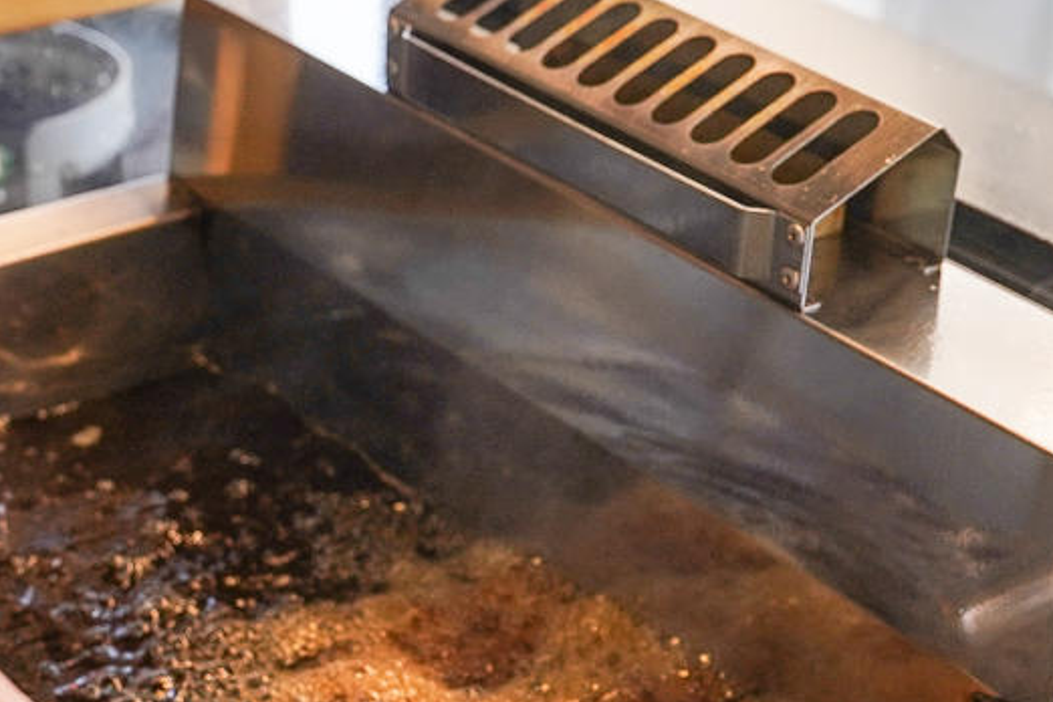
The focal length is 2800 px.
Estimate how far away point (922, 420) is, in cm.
113.0
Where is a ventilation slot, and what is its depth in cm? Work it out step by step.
Location: (826, 148)
Edges: (775, 180), (874, 113)
Apparent size = √((874 - 775)² + (180 - 113)²) = 120 px
True size ≈ 5.0 cm
Distance = focal length · true size / apparent size = 2800 · 5.0 / 120 = 116.7 cm
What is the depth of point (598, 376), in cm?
129.1
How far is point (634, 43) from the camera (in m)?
1.273
